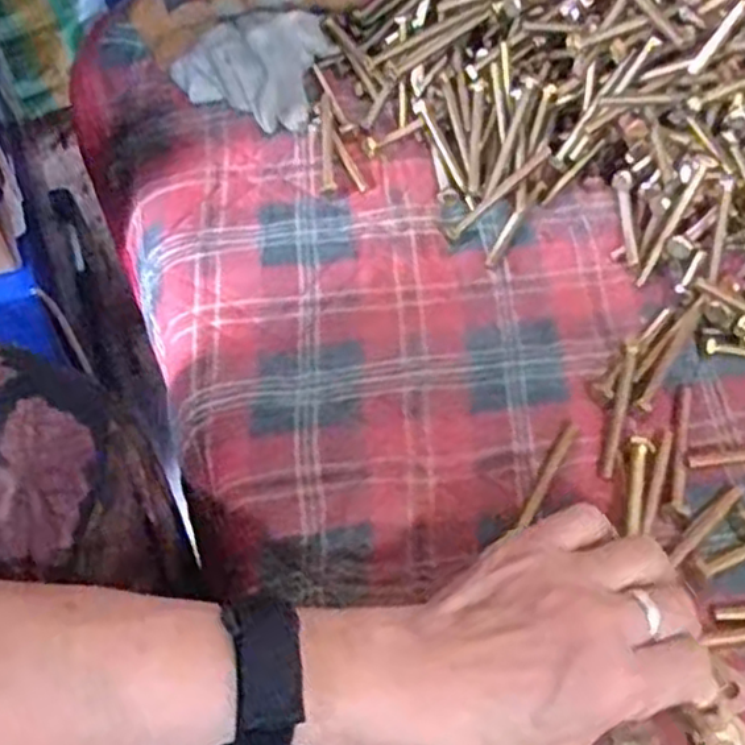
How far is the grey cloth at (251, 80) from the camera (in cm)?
63.6
